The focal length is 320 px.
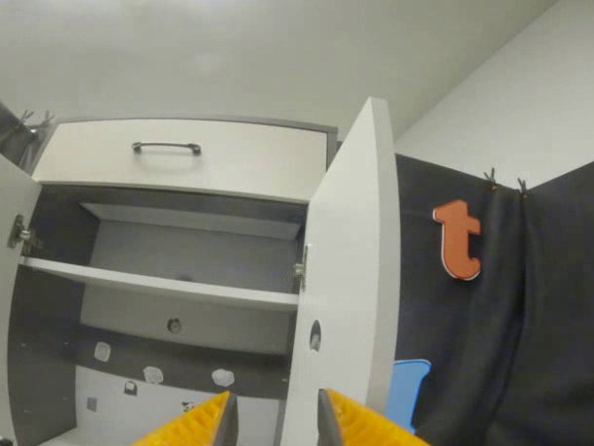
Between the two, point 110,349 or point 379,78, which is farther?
point 379,78

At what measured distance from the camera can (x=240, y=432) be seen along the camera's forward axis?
1.735 feet

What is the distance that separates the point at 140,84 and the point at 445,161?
2.10 meters

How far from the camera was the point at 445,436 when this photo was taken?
595 millimetres

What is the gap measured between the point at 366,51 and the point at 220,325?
2.03m

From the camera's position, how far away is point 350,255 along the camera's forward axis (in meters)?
0.21

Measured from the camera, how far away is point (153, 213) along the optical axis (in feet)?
1.87

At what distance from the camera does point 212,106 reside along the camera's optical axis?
86.30 inches

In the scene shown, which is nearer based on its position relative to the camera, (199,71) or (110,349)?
(110,349)

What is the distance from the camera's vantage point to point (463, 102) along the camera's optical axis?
1779mm

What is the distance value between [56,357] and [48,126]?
0.80 meters

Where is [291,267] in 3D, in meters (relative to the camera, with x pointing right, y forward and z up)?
(-0.011, 0.678, -0.111)

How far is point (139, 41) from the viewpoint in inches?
56.26

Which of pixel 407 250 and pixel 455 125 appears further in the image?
pixel 455 125

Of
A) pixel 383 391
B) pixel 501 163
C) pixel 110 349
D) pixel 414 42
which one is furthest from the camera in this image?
pixel 414 42

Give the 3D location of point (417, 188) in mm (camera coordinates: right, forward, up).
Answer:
(359, 877, 125)

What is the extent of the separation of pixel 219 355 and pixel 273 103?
2132mm

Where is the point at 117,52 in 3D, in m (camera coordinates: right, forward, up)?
(-1.092, 1.483, 1.300)

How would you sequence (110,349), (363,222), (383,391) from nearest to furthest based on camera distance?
(383,391), (363,222), (110,349)

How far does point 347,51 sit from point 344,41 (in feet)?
0.31

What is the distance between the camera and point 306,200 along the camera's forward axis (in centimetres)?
44.1

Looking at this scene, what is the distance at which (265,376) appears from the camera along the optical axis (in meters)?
0.59

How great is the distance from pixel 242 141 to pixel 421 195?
596mm
